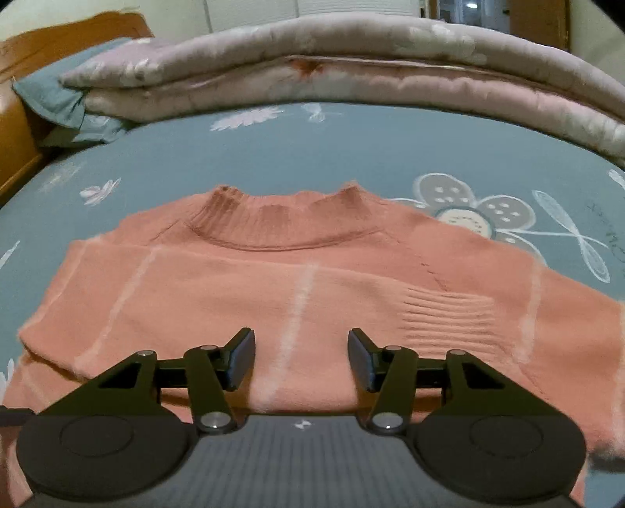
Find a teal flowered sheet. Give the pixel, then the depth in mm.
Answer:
(273, 148), 376 mm

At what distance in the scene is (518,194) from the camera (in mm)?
249

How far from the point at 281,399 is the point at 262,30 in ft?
2.12

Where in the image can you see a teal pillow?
(58, 97)

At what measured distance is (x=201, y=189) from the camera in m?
0.32

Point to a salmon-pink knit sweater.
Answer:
(234,281)

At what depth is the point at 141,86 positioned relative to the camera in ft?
1.92

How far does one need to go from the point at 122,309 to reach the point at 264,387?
0.429ft

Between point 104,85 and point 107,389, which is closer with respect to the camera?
point 107,389

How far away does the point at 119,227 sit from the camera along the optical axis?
0.892 ft

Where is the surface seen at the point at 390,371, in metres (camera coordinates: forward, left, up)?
(0.077, -0.024, -0.029)

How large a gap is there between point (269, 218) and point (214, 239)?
47 millimetres

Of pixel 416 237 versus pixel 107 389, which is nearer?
pixel 107 389

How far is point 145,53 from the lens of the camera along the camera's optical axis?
583mm

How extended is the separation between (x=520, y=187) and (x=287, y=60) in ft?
1.60

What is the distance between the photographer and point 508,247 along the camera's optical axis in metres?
0.20

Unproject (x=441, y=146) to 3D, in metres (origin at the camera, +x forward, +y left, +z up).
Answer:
(0.337, -0.185, 0.164)

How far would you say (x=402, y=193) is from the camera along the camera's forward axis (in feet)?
0.89

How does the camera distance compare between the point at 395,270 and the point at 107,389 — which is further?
the point at 395,270

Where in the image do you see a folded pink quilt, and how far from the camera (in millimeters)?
(351, 70), 454 millimeters

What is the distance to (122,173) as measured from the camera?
0.43 metres
